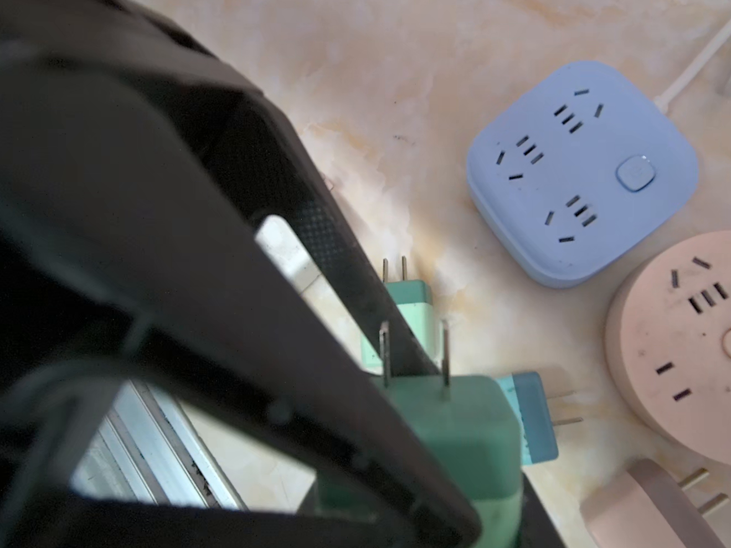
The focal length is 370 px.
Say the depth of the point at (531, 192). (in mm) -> 189
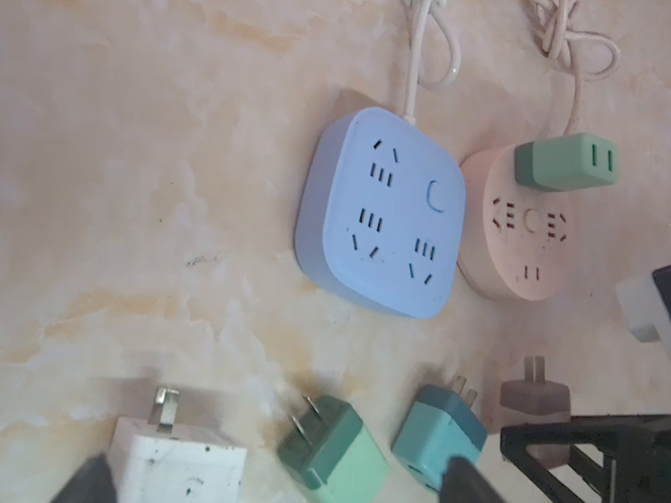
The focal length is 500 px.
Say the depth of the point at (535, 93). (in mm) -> 427
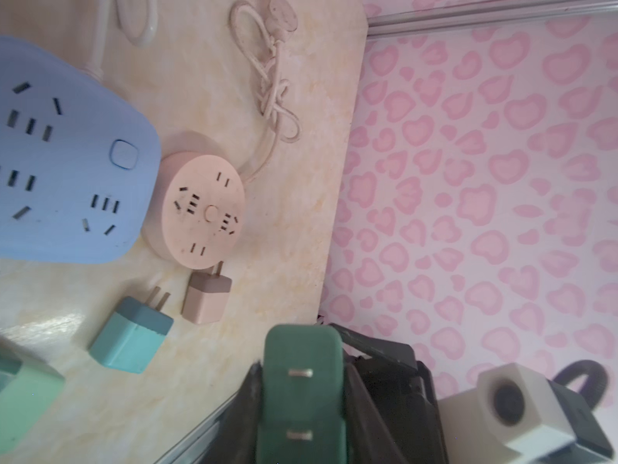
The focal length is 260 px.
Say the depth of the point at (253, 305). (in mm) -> 392
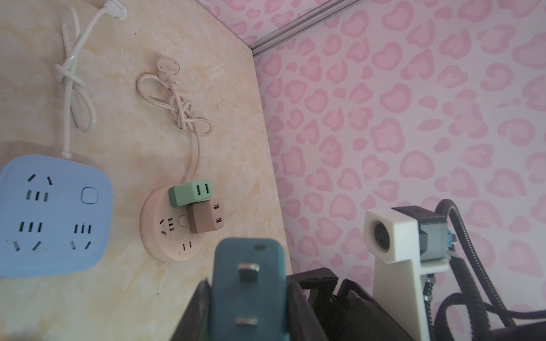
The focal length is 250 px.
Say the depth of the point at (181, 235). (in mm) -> 344
